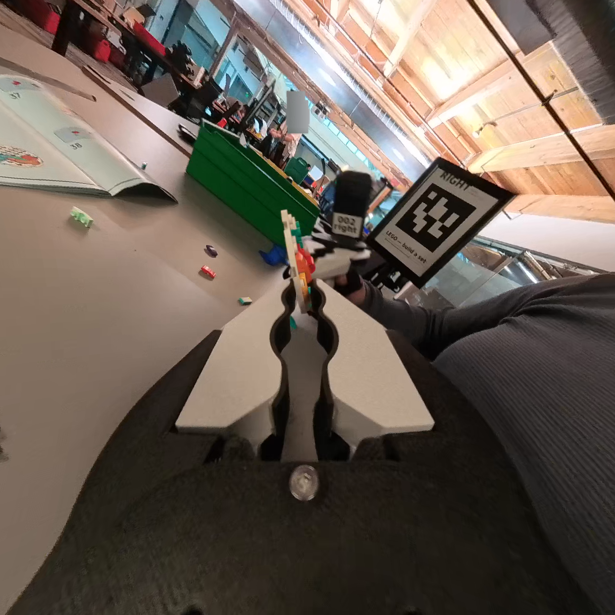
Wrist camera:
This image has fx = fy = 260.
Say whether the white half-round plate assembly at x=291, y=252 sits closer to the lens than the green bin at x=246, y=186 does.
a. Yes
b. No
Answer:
a
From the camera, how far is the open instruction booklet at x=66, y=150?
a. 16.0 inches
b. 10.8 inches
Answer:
b
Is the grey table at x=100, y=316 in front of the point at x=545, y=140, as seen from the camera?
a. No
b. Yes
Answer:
b
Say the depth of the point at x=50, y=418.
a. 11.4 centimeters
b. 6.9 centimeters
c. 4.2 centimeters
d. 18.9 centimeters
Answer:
a
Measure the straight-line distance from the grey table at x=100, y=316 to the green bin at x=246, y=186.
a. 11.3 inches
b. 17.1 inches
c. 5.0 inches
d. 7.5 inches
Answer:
b
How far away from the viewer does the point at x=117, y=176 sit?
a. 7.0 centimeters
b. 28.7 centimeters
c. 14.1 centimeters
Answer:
b
